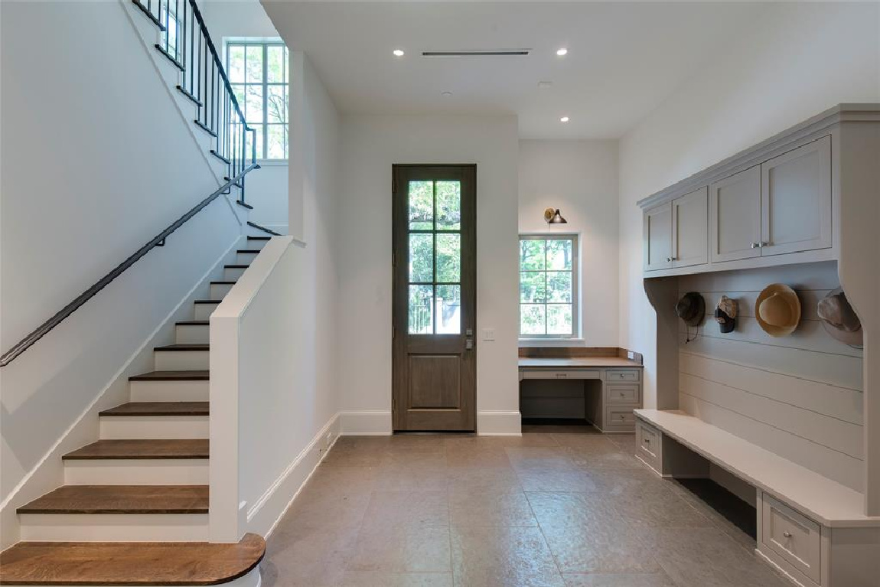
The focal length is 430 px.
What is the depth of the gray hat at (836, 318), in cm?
209.8
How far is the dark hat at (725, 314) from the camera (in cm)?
294.9
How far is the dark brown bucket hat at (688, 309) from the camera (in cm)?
338.1
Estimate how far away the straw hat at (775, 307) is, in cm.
249.6
